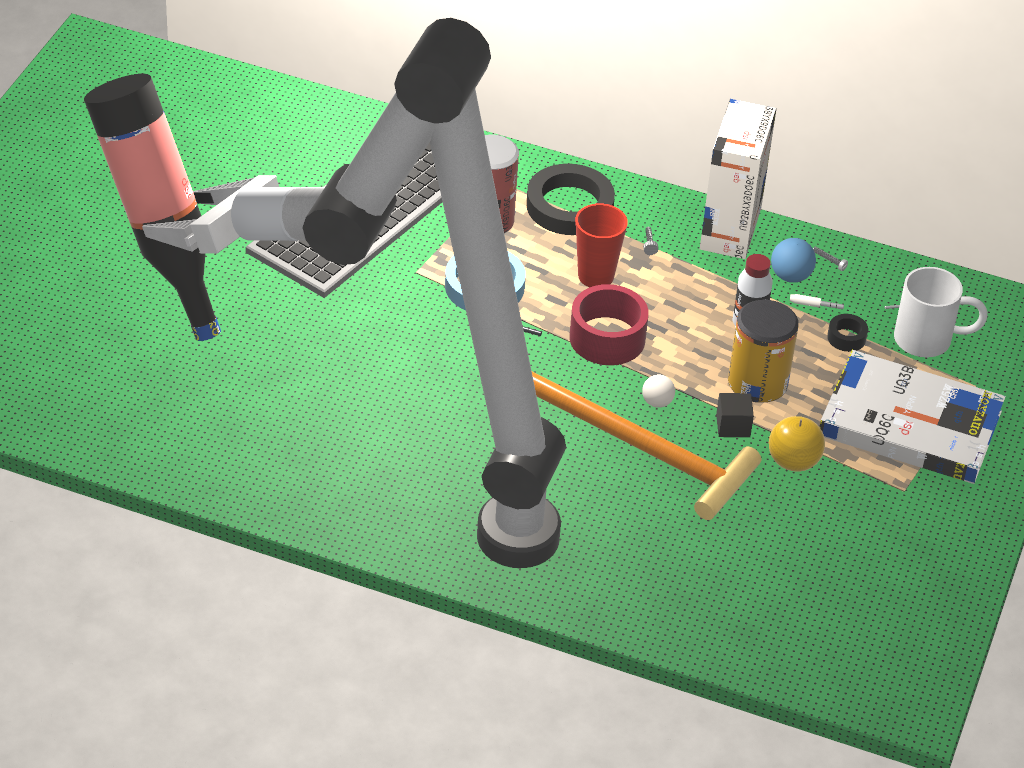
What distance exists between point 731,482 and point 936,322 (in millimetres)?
363

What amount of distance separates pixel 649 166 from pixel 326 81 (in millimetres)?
516

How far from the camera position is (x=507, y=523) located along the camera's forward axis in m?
3.074

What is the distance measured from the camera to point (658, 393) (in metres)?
3.263

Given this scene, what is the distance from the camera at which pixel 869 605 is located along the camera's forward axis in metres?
3.085

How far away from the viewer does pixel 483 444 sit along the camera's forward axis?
323.3 centimetres

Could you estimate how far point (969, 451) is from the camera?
127.02 inches

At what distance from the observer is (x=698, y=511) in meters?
3.163

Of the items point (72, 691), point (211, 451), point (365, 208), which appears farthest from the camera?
point (72, 691)

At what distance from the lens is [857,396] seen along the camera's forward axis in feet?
10.769

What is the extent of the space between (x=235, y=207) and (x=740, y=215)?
81.4 centimetres

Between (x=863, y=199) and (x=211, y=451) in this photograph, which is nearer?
(x=211, y=451)

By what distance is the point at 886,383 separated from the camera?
3.301 meters

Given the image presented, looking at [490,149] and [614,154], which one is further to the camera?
[614,154]

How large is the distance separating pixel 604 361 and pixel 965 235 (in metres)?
0.771

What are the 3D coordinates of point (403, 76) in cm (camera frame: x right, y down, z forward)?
(-10.6, -30.1, 266.4)

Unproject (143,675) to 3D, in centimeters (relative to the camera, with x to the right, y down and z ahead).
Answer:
(-51.7, 40.9, 381.6)
